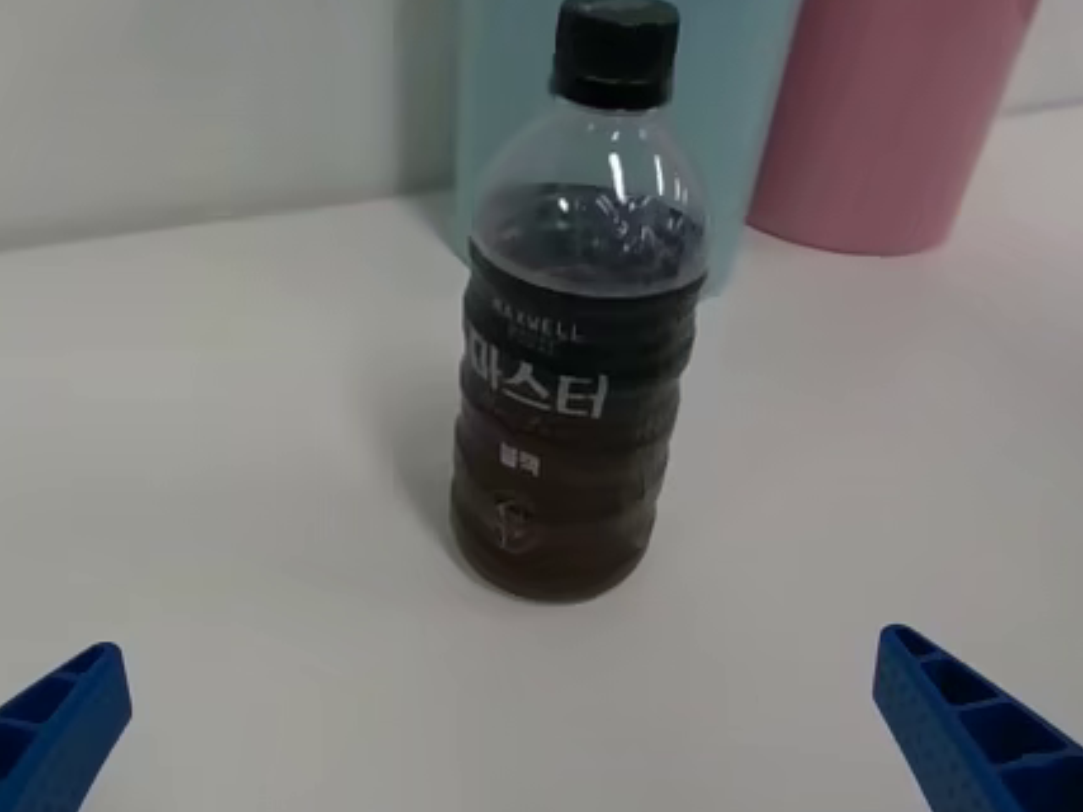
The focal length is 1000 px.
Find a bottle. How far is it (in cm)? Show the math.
Location: (589, 257)
Edge pixels: (471, 286), (693, 304)
Size in the image = √((693 - 471)² + (304 - 286)²) = 223 px
Physical size ≈ 6.1 cm
Depth = focal length · physical size / size in the image = 1000 · 6.1 / 223 = 27.4 cm
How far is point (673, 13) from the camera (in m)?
0.246
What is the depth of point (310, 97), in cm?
51.5
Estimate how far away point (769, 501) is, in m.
0.373
